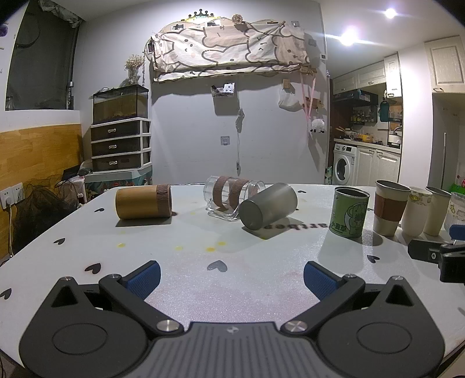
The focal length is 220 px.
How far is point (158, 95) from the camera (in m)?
1.127
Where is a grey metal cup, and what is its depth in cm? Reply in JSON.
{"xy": [275, 202], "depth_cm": 40.1}
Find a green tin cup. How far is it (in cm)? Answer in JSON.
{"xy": [351, 201], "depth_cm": 34.6}
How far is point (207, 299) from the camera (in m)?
0.235
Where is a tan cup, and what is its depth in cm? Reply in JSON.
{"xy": [391, 196], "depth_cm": 32.8}
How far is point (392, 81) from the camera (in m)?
1.463
